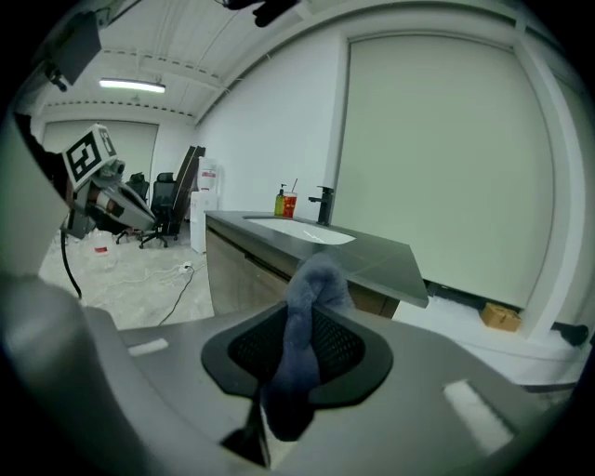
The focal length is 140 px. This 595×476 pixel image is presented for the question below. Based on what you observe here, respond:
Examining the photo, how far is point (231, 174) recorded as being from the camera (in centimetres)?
146.6

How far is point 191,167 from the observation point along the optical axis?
80.50 inches

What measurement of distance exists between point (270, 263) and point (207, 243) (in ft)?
1.545

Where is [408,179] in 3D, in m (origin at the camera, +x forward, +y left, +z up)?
(0.648, -0.618, 0.307)

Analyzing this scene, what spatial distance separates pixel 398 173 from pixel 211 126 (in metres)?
3.012

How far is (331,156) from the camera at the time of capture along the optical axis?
0.813m

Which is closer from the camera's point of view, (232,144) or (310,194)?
(310,194)

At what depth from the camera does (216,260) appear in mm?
568

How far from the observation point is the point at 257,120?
1.129 m

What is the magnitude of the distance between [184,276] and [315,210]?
1.385 m

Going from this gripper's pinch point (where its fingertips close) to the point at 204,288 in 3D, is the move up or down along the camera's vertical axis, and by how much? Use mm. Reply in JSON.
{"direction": "down", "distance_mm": 433}

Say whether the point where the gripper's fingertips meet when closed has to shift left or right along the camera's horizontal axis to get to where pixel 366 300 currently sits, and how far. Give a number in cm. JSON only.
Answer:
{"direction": "right", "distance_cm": 11.0}

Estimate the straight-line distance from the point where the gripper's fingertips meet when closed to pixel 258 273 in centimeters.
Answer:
29.6

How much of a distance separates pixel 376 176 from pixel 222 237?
890mm

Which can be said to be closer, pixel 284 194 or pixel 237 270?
pixel 237 270

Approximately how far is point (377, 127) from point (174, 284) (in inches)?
79.14

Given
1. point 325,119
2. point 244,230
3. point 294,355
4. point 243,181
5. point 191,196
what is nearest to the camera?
point 294,355

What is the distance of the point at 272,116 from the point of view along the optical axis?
1.010 m

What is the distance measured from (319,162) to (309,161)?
0.259ft

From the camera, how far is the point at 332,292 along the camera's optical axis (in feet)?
0.346

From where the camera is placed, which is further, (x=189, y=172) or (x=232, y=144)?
(x=189, y=172)

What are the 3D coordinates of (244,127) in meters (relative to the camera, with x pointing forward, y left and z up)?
(1.273, 0.612, 1.179)

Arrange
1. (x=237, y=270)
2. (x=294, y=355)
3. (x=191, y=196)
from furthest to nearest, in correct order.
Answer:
(x=191, y=196) → (x=237, y=270) → (x=294, y=355)

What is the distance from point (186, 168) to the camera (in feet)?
6.539

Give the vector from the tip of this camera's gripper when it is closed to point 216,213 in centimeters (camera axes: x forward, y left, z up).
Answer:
(43.9, 35.4, 14.1)

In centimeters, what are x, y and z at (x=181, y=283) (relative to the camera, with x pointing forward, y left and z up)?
(102.1, 109.1, -45.5)

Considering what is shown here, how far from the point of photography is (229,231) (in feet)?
1.414
